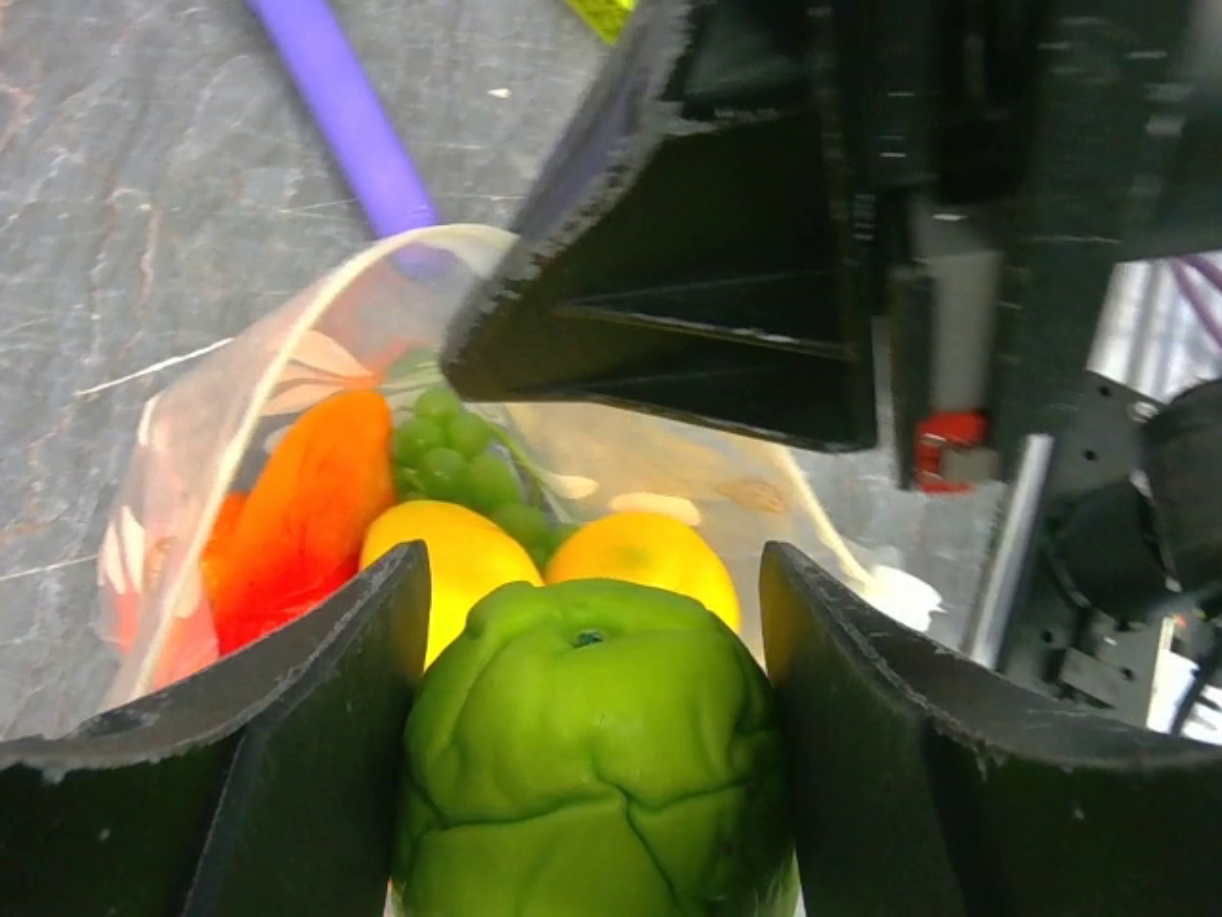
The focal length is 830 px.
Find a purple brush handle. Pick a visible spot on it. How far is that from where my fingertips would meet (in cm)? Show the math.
Where the fingertips would meet: at (600, 564), depth ~ 14.9 cm
Purple brush handle: at (319, 75), depth ~ 40.6 cm
Forward = object depth - fingertip depth = 40.6 - 14.9 = 25.7 cm
Right of the fingertips ~ -14.2 cm
Down from the fingertips ~ -20.9 cm
Distance = sqrt(forward**2 + right**2 + down**2) = sqrt(25.7**2 + (-14.2)**2 + (-20.9)**2) = 36.0 cm
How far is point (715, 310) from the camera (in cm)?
12.4
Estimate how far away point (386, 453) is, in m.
0.27
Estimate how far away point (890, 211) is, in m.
0.09
